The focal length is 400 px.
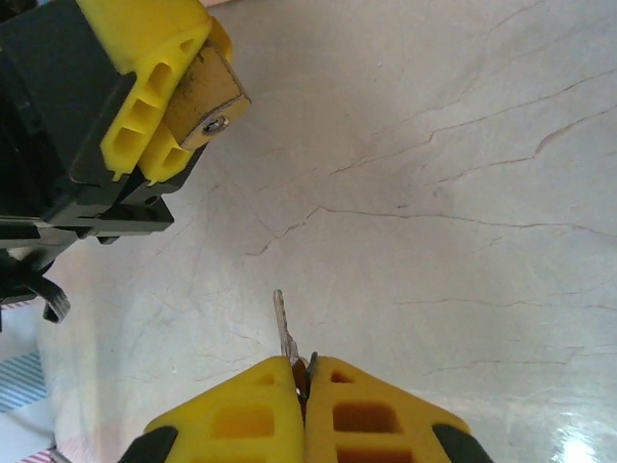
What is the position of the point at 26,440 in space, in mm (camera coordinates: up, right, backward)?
(-372, -501, -694)

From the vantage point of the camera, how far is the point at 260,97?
0.669 feet

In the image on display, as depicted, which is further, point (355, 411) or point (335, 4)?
point (335, 4)

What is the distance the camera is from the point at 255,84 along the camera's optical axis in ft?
0.675

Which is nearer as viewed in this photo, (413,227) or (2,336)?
(413,227)

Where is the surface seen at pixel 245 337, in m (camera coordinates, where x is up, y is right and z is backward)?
(-0.063, -0.038, -0.239)

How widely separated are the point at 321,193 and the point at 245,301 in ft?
0.289

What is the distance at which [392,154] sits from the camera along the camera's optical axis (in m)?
0.156

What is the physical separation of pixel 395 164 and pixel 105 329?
380 millimetres

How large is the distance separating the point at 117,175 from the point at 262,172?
85 millimetres

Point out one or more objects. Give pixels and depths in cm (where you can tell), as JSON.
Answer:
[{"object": "key", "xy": [282, 326]}, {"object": "padlock", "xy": [211, 98], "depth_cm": 13.4}]

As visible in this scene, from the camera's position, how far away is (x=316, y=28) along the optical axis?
17.4 cm

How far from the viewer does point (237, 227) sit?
0.231m

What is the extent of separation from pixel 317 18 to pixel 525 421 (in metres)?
0.173

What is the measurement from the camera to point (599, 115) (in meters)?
0.111

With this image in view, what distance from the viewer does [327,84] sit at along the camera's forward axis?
174 millimetres

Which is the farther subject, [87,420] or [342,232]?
[87,420]

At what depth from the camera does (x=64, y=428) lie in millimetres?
606
